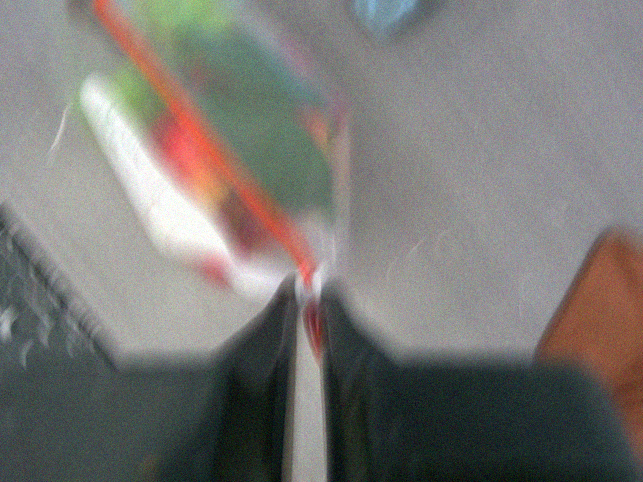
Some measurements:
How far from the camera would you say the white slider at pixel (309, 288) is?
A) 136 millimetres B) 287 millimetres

A

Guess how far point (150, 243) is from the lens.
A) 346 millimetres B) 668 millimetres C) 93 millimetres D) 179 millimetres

A

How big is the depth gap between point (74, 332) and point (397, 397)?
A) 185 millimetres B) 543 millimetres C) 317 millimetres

C

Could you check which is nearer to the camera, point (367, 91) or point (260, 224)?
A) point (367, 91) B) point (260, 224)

B

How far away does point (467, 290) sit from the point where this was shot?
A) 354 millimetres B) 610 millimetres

A

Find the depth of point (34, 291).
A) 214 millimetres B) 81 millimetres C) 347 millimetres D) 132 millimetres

C

